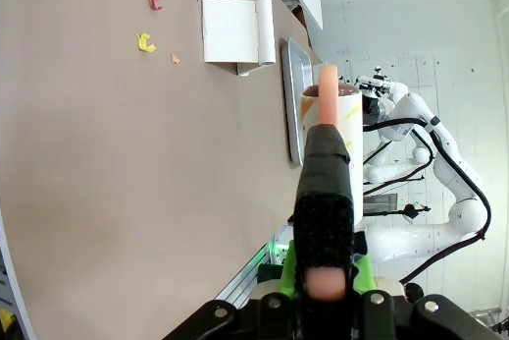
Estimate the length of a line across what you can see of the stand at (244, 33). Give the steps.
Real span ≈ 11.0 cm
Opposite edges: (202, 33), (274, 33)
Span in the image = 274 - 202 = 72 px
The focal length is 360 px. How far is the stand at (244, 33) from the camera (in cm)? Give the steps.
Depth = focal length × real span / span in the image = 360 × 11.0 / 72 = 55.0 cm
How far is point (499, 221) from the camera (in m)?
3.754
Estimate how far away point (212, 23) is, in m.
0.500
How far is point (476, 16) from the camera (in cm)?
372.4
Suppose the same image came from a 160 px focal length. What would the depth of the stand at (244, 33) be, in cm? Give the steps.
Depth = focal length × real span / span in the image = 160 × 11.0 / 72 = 24.4 cm
